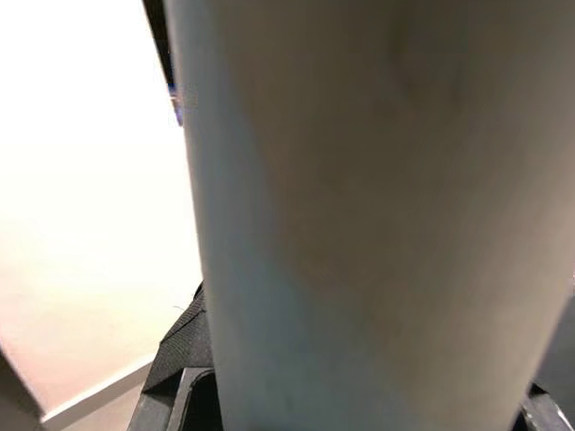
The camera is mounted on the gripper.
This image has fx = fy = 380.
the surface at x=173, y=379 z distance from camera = 6.7 centimeters
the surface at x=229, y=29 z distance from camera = 3.8 centimeters
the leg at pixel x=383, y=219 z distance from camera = 4.1 centimeters
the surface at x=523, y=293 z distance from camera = 4.7 centimeters
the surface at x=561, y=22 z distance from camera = 3.5 centimeters
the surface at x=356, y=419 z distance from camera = 5.4 centimeters
